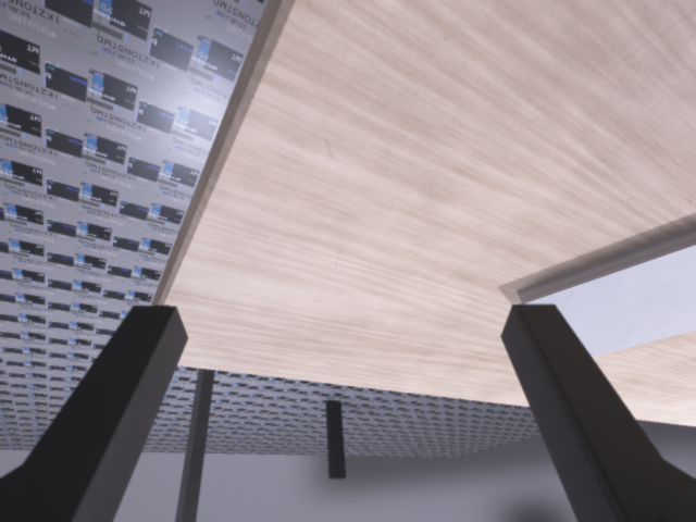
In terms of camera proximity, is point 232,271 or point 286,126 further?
point 232,271

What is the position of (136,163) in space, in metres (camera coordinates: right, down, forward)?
(-0.553, -0.255, 1.001)

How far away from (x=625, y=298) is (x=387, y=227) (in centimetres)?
12.5

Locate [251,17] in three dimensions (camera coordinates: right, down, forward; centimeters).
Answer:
(-18.8, -47.4, 74.6)

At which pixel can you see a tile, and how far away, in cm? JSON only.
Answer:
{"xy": [628, 295], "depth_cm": 17.4}

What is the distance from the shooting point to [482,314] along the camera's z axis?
19.5cm

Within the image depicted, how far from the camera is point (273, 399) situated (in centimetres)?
272.3

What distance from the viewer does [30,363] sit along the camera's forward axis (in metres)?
1.930

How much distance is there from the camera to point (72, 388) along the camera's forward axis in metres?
2.250

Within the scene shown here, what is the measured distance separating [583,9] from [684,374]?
35.8 cm

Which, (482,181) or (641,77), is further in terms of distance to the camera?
(482,181)

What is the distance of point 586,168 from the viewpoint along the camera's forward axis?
0.118 meters

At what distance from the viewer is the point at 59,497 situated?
0.164ft

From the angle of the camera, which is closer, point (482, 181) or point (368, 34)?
point (368, 34)

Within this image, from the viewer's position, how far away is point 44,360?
6.271 feet

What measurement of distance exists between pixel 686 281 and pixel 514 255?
0.271 feet

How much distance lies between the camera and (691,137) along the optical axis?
112 millimetres

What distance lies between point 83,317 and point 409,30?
191.2 cm
